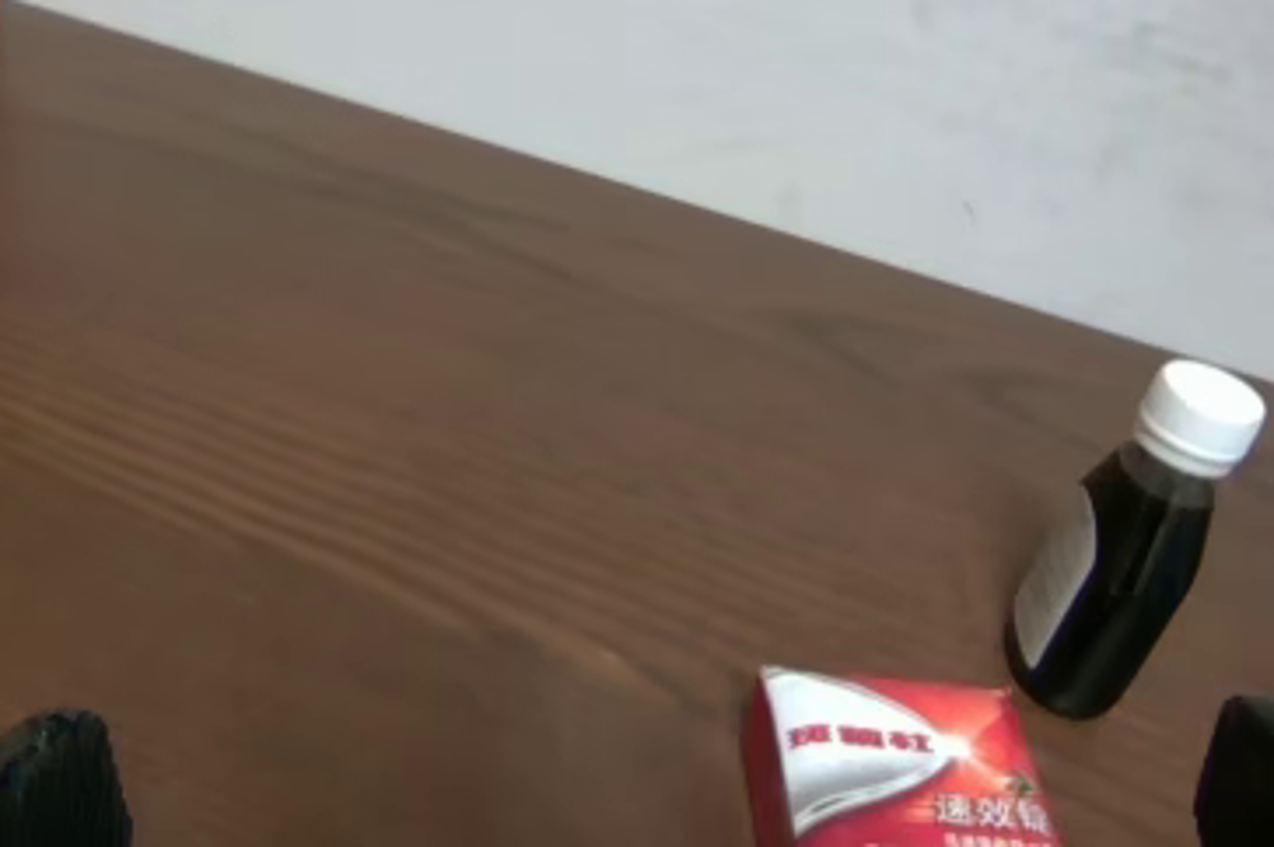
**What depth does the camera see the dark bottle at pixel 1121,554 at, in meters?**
0.328

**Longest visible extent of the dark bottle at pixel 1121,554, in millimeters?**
115

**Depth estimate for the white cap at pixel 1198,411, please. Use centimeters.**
30.8

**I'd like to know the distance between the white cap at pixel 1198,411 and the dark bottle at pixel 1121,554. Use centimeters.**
4.8

